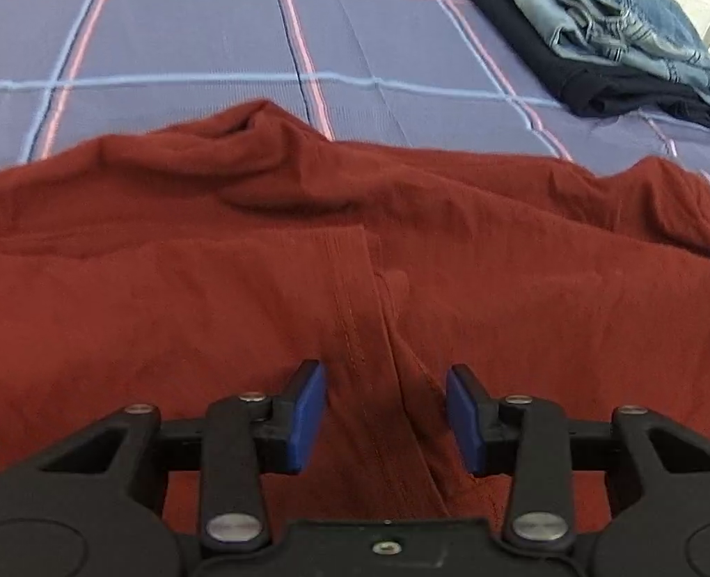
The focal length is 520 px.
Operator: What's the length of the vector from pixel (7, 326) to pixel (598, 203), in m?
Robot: 0.271 metres
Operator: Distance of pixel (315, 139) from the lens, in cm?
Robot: Around 20.8 centimetres.
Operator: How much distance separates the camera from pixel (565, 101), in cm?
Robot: The depth is 36.2 centimetres.
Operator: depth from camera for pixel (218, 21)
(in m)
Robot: I'd say 0.312 metres.
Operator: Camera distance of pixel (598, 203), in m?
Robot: It's about 0.250 metres away.
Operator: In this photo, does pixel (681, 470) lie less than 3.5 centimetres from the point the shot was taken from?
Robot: No
